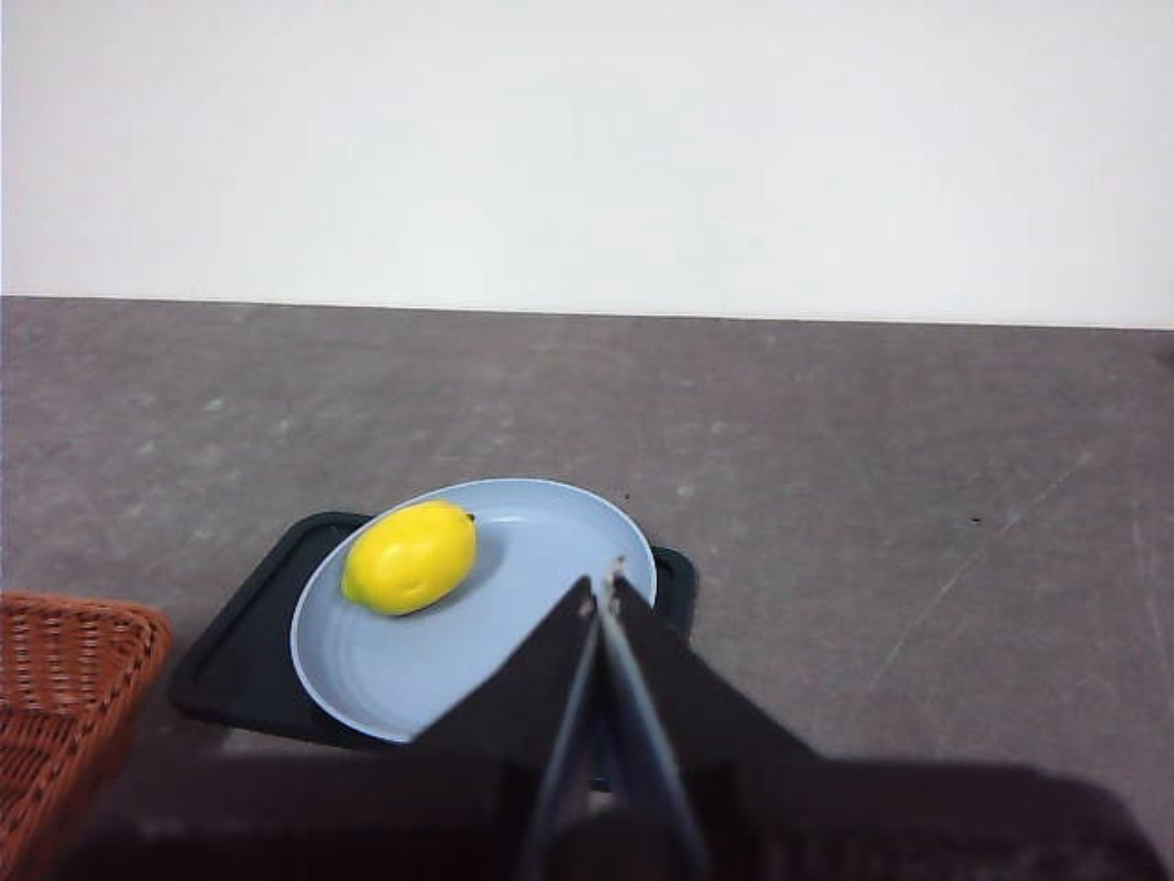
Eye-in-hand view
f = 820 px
**What's the yellow lemon at pixel (409, 557)'s width? Tell me briefly.**
My estimate is 5.5 cm.

**Estimate how far the black tray at pixel (248, 634) lies from the light blue plate at pixel (532, 549) in the physical scene. Tell me briefly.**
It comes to 16.9 cm.

**What size is the yellow lemon at pixel (409, 557) along its longest edge? Tell me briefly.**
About 7.9 cm, I think.

**Give the depth of the yellow lemon at pixel (409, 557) relative to the camera. Tell me briefly.**
44.9 cm.

